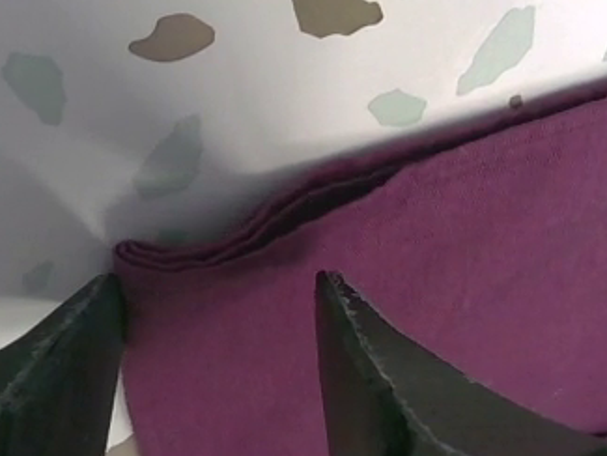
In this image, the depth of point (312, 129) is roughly 143 mm.
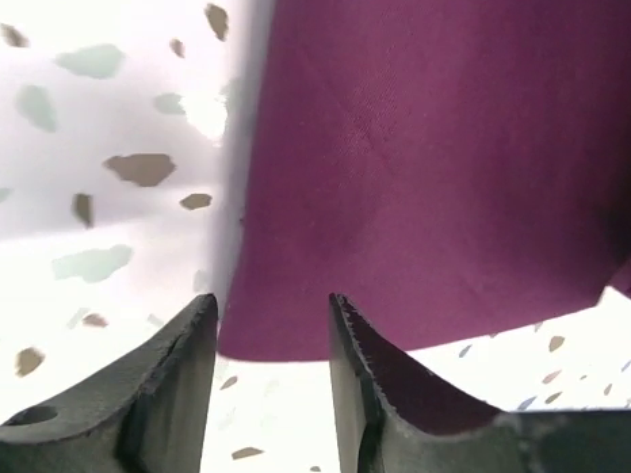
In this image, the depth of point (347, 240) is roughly 193 mm.
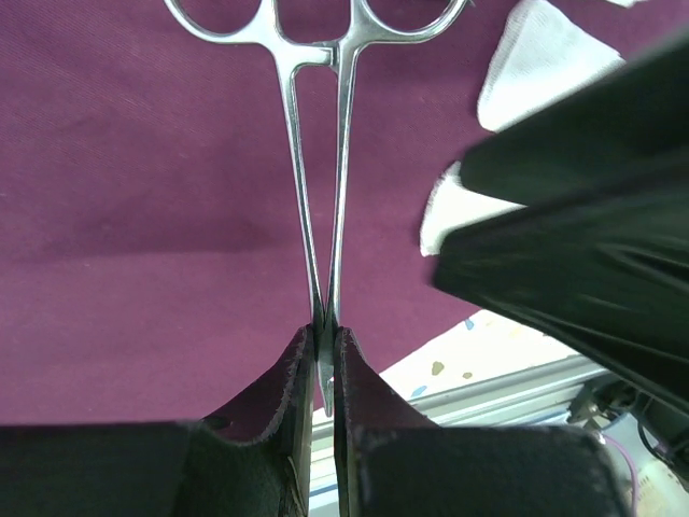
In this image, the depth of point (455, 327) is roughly 280 mm.
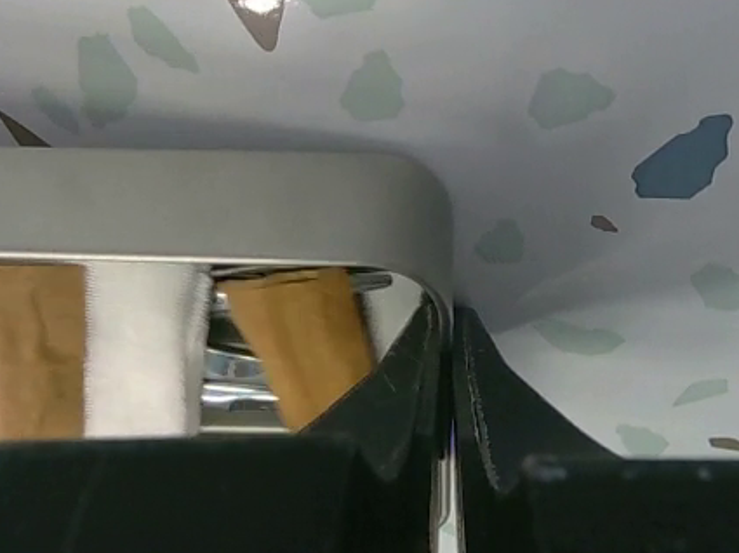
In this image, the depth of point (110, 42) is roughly 131 mm.
